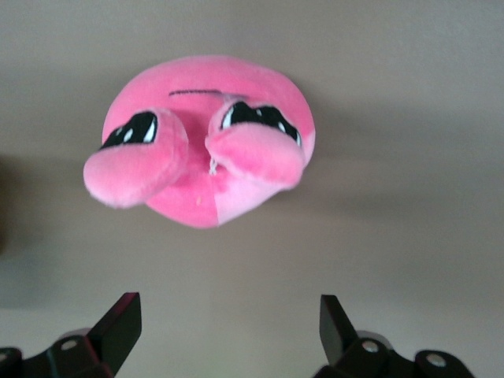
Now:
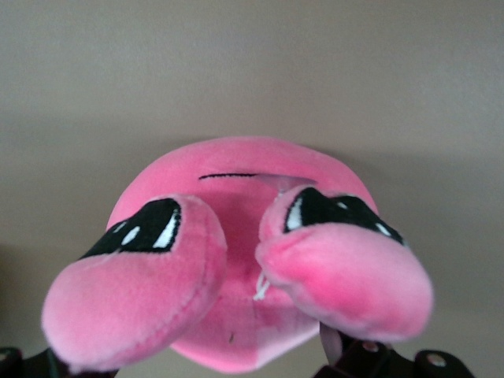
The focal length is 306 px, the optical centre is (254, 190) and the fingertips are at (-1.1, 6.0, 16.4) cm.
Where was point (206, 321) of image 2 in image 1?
[181, 191]
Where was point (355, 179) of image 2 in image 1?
[293, 91]
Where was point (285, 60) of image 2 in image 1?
out of view
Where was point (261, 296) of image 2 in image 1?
[214, 171]
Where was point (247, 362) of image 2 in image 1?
[212, 219]
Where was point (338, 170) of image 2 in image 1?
[277, 84]
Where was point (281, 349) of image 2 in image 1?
[236, 210]
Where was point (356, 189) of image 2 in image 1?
[291, 99]
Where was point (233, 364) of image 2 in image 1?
[203, 221]
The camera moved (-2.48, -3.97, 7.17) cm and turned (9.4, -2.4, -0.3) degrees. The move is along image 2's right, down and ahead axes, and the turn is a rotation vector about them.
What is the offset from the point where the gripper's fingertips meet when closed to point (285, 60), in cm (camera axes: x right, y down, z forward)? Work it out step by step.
Match in image 1: out of view, so can't triangulate
Depth by eye: about 24.2 cm
Right of the camera = (x - centre x) * depth / focal length = (285 - 254) * 24.2 / 306 = 2.5 cm
Down from the camera = (y - centre y) * depth / focal length = (60 - 190) * 24.2 / 306 = -10.3 cm
From the fingertips = (right, down, depth) - fingertips = (2.5, -10.3, 24.2) - (-1.1, 6.0, 16.4) = (3.6, -16.3, 7.8) cm
Is that point where the fingertips would close? no
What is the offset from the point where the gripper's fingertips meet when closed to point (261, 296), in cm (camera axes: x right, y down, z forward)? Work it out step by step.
Match in image 1: (214, 171)
Lens distortion: small
Without the rotation = (214, 171) rotated by (-9.4, 2.4, 0.3) degrees = (227, 221)
Shift in y = 221 - 296 = -75 px
Pixels from centre = 221 - 190 = 31 px
Depth = (focal length * move down - pixels from centre * move ahead) / shift = (306 * (-3.97) - 31 * 7.17) / (-75) = (-1214.82 - 222.27) / (-75) = -1437.09 / (-75) = 19.2 cm
Right of the camera = (x - centre x) * depth / focal length = (261 - 254) * 19.2 / 306 = 0.4 cm
Down from the camera = (y - centre y) * depth / focal length = (296 - 190) * 19.2 / 306 = 6.7 cm
From the fingertips = (right, down, depth) - fingertips = (0.4, 6.7, 19.2) - (-1.1, 6.0, 16.4) = (1.5, 0.7, 2.8) cm
Is that point where the fingertips would close? no
